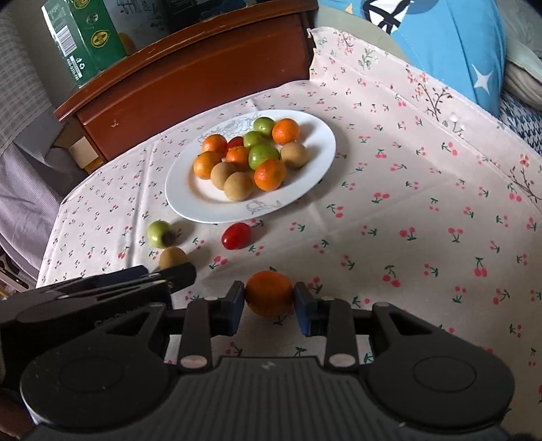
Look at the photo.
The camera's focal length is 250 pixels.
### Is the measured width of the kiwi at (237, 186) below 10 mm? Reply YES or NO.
NO

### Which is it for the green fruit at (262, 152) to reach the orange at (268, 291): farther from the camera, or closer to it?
closer

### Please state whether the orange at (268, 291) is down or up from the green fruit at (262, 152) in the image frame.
down

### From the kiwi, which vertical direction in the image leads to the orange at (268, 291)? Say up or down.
down

